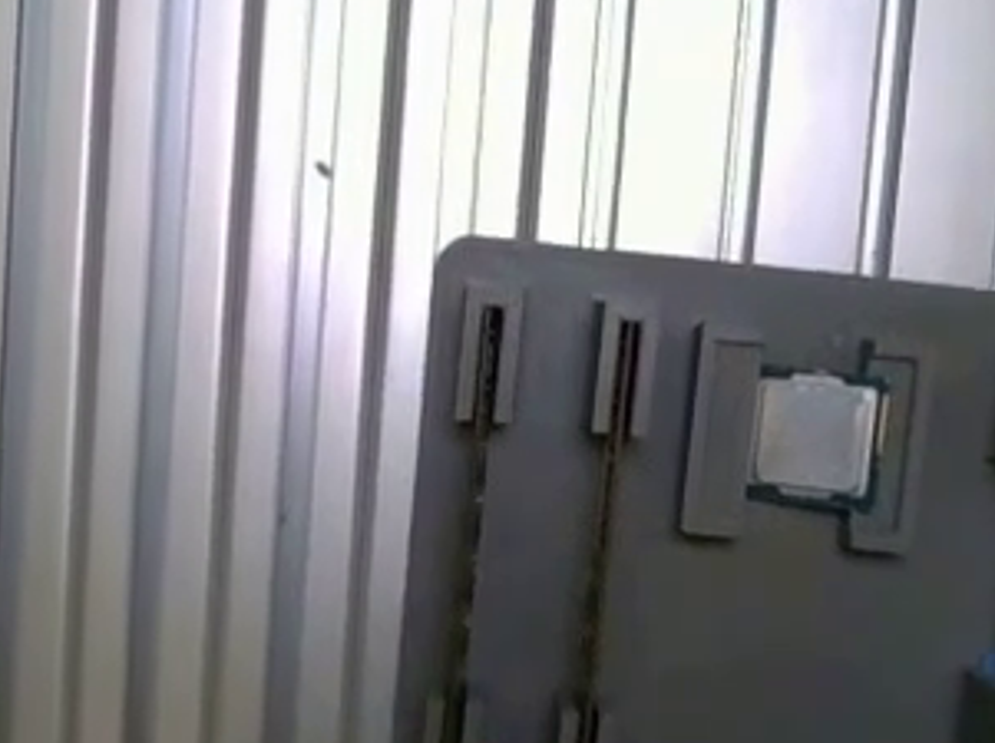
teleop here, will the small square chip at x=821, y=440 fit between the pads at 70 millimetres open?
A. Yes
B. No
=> A. Yes
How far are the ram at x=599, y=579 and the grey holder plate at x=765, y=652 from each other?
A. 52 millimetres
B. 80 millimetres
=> A. 52 millimetres
